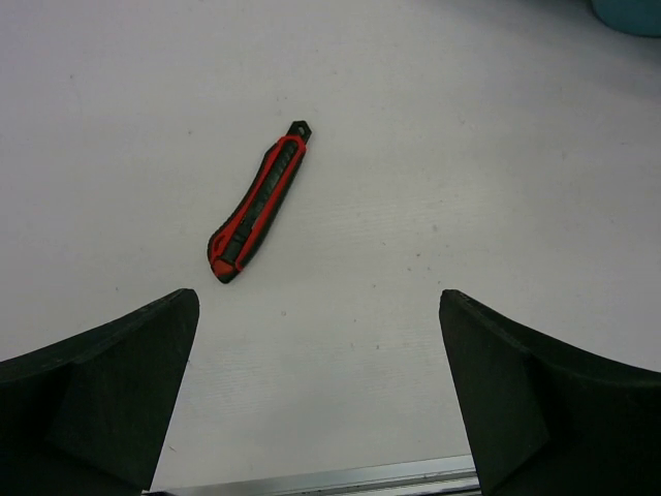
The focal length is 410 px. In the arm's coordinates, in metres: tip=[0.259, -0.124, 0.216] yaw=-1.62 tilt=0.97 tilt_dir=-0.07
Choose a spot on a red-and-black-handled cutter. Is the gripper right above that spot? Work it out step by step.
Red-and-black-handled cutter: at (240, 237)
Going straight down, the gripper lands at: (321, 292)
Error right in the picture ~ -0.070 m
Error up in the picture ~ 0.049 m
Picture right, in the arm's axes = (cos(yaw), sin(yaw)) = (cos(-1.62), sin(-1.62)) = (-0.049, -0.999)
Picture up, in the arm's axes = (-sin(yaw), cos(yaw)) = (0.999, -0.049)
Move = error right * picture right + error up * picture up = -0.070 * (-0.049, -0.999) + 0.049 * (0.999, -0.049) = (0.052, 0.068) m
Target = tip + move = (0.259, -0.124) + (0.052, 0.068) = (0.311, -0.056) m
Distance to move = sqrt(0.052**2 + 0.068**2) = 0.086 m
Lined up (within 0.02 m)? 0.086 >= 0.02, so no
